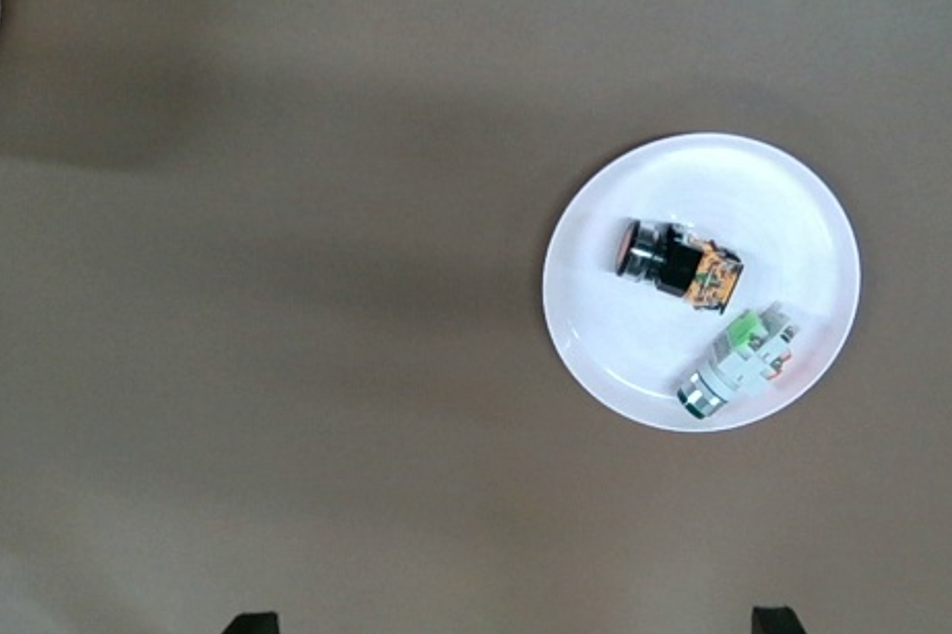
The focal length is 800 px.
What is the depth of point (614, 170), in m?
0.452
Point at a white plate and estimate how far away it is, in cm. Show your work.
Position in the image: (630, 339)
Edge pixels: (544, 282), (860, 282)
Size in pixels = 860 - 544 = 316 px
Physical size ≈ 18.5 cm
Distance from the camera = focal length * physical size / size in pixels = 800 * 18.5 / 316 = 46.8 cm
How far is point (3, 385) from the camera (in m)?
0.543
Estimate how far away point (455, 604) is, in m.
0.590
